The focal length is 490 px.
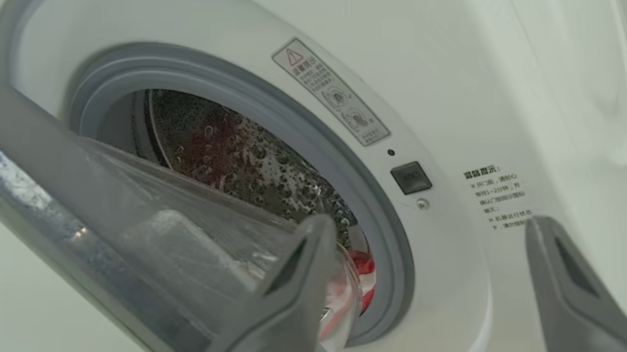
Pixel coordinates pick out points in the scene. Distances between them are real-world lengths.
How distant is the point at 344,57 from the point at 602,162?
179mm

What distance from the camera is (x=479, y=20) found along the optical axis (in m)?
0.197

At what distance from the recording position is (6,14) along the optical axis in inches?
14.09

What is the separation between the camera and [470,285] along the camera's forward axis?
0.314 meters

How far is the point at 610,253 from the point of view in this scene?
10.42 inches

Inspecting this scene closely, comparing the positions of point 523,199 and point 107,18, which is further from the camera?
point 107,18

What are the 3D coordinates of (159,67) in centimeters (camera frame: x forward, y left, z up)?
(32.0, 9.1, 6.5)

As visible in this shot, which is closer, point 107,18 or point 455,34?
point 455,34

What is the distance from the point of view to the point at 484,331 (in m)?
0.329

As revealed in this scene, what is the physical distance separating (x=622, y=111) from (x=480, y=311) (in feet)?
0.655

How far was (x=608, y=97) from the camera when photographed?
13.00 inches

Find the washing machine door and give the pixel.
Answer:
(104,246)

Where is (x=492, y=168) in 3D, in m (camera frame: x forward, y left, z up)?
(0.237, -0.088, 0.004)

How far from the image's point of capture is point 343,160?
0.298 meters

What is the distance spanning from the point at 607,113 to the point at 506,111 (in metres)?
0.156

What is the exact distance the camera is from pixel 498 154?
230mm

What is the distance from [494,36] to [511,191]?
0.081 m
